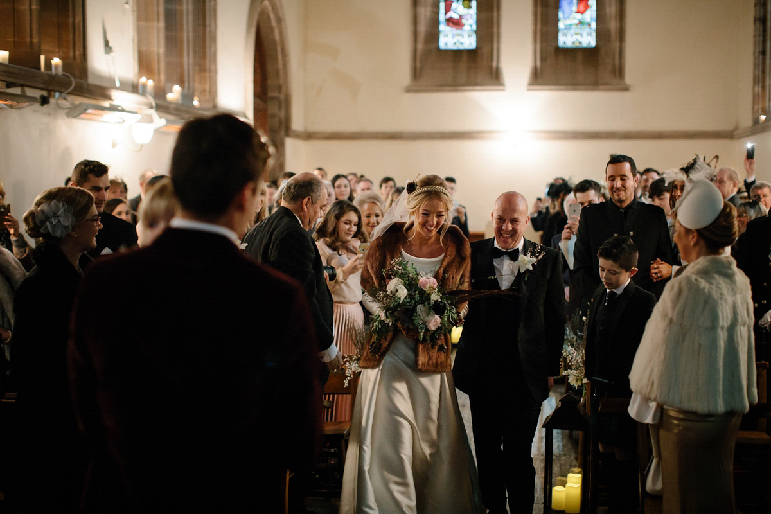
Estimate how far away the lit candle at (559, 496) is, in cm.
382.4
